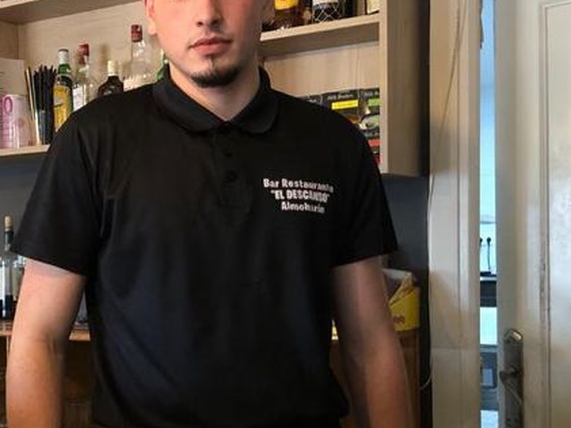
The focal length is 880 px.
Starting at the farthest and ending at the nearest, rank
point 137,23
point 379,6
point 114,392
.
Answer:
1. point 137,23
2. point 379,6
3. point 114,392

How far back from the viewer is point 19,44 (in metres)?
3.04

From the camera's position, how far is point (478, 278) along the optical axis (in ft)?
7.77

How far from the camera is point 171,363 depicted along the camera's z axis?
52.9 inches

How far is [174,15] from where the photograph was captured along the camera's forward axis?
140 cm

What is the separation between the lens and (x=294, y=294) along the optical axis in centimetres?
140

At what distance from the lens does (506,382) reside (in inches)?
96.4

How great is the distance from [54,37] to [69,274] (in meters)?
1.81

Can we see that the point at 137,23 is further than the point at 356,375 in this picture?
Yes

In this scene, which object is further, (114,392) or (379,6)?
(379,6)

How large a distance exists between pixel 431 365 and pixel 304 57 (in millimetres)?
918

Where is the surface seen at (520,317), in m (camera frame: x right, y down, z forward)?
(0.63, 0.28, 2.45)

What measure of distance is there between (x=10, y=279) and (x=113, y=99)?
5.28ft

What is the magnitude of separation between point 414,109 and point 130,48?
0.97m

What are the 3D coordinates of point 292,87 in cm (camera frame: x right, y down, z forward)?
(2, -36, 253)

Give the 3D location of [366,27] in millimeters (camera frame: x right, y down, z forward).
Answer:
(203, -472, 2283)

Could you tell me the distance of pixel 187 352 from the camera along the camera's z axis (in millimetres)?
1342

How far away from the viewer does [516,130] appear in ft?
8.12

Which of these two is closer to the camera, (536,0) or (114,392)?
(114,392)

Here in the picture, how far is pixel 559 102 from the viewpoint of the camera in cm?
240

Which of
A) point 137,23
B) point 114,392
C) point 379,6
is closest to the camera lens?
point 114,392

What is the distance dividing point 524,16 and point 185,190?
142cm

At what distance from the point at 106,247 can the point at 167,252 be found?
11 cm
